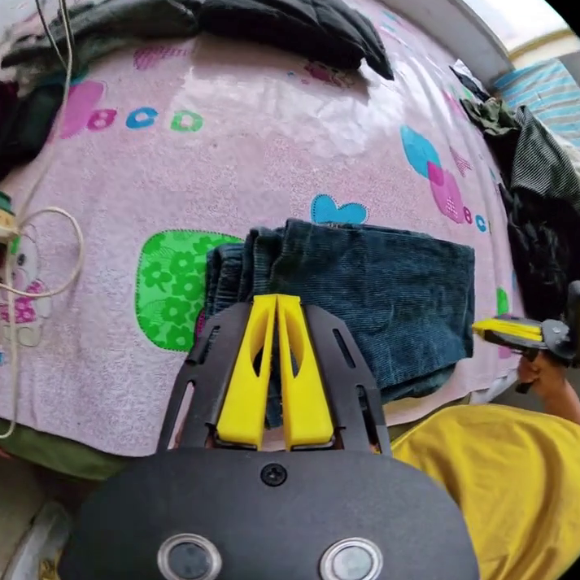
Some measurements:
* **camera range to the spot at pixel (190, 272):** 21.4 cm
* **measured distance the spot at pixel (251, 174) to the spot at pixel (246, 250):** 12.0 cm
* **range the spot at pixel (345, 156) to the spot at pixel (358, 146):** 4.3 cm
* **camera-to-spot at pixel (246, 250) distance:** 18.4 cm
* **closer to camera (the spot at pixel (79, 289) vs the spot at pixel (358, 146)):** the spot at pixel (79, 289)
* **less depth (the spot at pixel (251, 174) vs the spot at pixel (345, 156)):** the spot at pixel (251, 174)
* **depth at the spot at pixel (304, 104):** 28.8 cm
